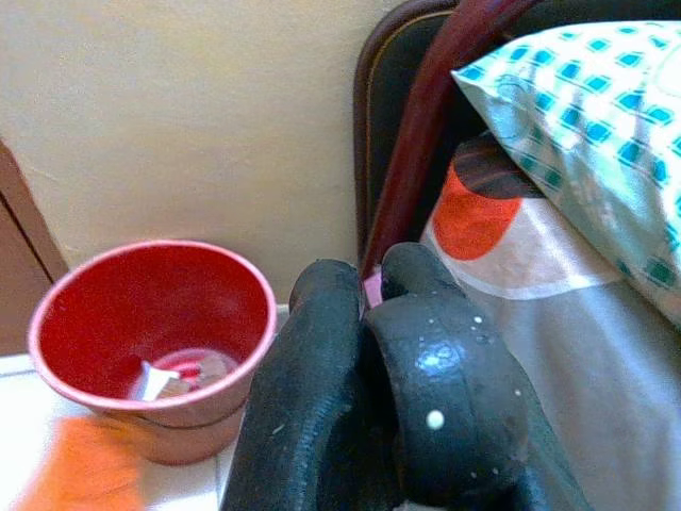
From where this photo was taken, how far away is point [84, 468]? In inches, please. I'd estimate 24.2 in.
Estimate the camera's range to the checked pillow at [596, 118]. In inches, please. The checked pillow at [596, 118] sits about 11.4 in away.
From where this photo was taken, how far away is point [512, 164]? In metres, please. That's 0.374 m.
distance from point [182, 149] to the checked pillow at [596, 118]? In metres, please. The distance is about 0.429 m.
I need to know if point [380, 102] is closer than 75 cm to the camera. yep
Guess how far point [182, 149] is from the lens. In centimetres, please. It's 51.4 cm away.
